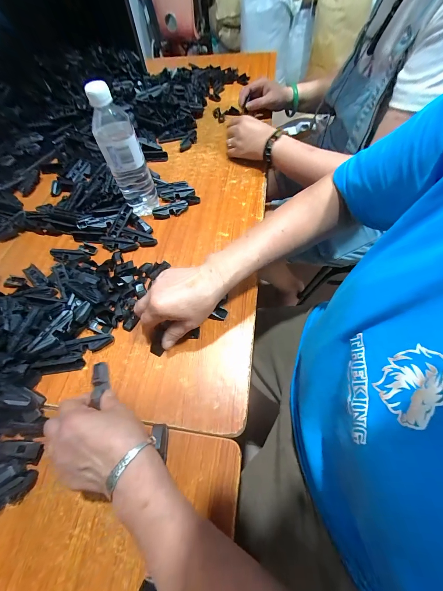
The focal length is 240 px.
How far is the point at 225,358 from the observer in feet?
1.16

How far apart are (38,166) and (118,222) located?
344 mm

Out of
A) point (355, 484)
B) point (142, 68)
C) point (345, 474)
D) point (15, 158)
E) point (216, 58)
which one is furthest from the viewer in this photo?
point (216, 58)

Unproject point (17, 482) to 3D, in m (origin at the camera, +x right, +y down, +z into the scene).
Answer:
(-0.236, 0.217, 0.281)

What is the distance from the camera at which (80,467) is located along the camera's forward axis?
238 millimetres

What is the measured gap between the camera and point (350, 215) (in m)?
0.32

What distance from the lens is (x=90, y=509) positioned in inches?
11.03

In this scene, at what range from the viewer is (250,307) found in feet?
1.28

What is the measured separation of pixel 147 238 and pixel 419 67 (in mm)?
480

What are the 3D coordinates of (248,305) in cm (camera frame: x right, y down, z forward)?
(4.4, 1.6, 39.3)

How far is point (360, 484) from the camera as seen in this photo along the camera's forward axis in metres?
0.19

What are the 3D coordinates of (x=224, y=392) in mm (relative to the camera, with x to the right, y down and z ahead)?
(4, 132, 330)

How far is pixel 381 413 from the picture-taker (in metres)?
0.19

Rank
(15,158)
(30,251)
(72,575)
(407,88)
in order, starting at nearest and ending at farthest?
(72,575) < (407,88) < (30,251) < (15,158)

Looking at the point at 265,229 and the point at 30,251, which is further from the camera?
the point at 30,251

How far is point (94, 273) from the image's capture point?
431mm

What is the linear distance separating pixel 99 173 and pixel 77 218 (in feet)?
0.47

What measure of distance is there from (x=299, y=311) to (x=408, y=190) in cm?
28.6

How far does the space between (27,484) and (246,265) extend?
1.216ft

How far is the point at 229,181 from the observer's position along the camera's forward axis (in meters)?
0.55

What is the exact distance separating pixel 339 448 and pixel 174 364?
221 mm

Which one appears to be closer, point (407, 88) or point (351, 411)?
point (351, 411)

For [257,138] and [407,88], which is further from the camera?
[257,138]
